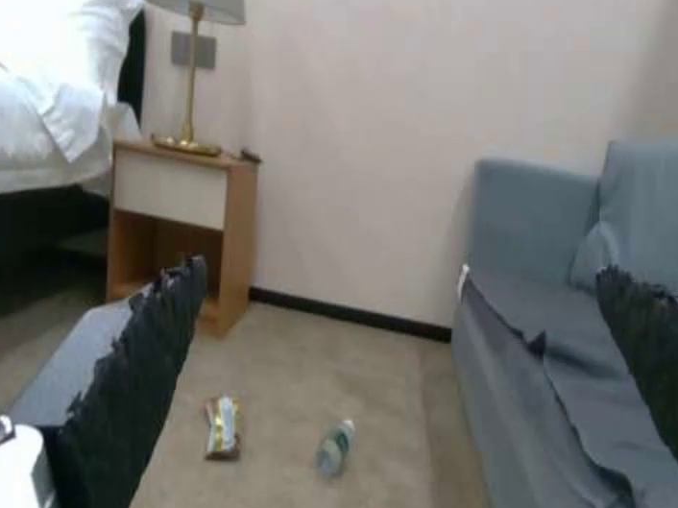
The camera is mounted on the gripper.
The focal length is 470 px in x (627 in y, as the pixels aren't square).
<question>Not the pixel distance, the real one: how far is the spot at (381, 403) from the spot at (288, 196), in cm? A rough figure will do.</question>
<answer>roughly 81 cm</answer>
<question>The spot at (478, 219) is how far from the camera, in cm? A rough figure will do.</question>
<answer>roughly 168 cm</answer>
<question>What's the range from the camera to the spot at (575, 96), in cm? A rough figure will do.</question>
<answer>roughly 173 cm</answer>
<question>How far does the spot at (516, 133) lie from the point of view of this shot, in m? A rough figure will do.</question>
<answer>roughly 1.78 m</answer>
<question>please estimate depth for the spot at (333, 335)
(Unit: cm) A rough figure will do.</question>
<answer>roughly 178 cm</answer>
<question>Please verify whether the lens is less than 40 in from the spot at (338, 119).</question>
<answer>no</answer>
